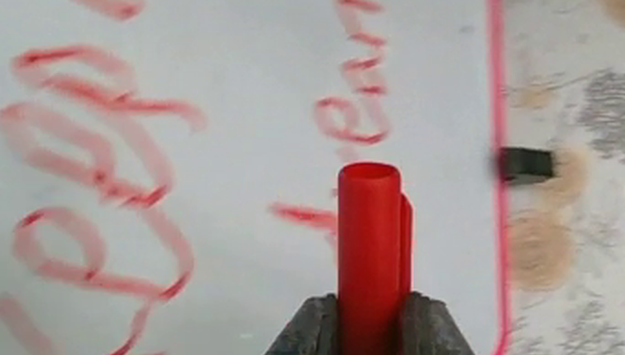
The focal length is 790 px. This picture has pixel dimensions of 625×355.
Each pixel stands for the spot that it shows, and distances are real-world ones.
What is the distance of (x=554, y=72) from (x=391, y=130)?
12.6 cm

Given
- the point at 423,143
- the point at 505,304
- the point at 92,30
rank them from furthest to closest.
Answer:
the point at 505,304, the point at 423,143, the point at 92,30

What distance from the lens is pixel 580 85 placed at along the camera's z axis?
398mm

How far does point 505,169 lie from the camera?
360 mm

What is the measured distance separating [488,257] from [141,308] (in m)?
0.178

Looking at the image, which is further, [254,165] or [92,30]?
[254,165]

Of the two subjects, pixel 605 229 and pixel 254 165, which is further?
pixel 605 229

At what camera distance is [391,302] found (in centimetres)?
13.9

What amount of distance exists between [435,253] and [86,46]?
16.8 centimetres

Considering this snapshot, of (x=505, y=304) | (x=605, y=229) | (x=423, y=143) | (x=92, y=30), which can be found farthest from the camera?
(x=605, y=229)

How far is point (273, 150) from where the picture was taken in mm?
280

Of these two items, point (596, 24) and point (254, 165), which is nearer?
point (254, 165)

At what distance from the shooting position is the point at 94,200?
0.763 feet

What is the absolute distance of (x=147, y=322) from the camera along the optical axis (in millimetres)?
240

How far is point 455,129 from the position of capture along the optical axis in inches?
13.86

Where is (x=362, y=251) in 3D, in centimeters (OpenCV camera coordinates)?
(0.9, 1.3, 13.6)

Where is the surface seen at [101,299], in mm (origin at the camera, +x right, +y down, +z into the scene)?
(-60, 35, 231)

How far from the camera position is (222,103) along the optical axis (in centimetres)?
26.7

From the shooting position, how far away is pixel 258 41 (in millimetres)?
280

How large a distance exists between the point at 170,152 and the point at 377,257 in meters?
0.130

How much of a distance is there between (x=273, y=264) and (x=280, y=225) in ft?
0.045

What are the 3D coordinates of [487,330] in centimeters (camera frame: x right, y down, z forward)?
(8.1, 7.1, 35.4)
